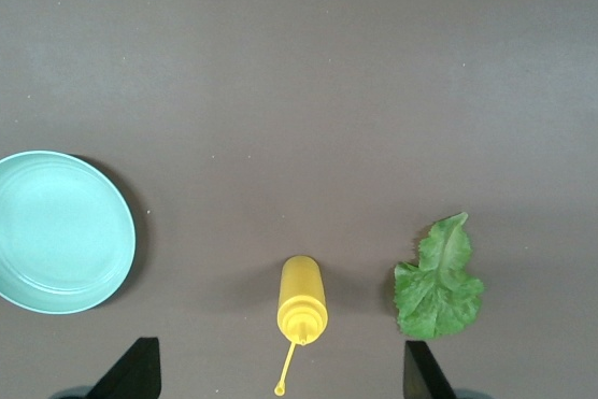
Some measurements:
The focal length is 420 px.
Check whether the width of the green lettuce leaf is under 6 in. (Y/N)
Y
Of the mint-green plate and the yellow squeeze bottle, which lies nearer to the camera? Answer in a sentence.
For the mint-green plate versus the yellow squeeze bottle, closer to the camera is the yellow squeeze bottle.
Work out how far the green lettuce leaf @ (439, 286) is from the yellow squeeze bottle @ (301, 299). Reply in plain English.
Straight-line distance, the green lettuce leaf to the yellow squeeze bottle: 8.6 in.
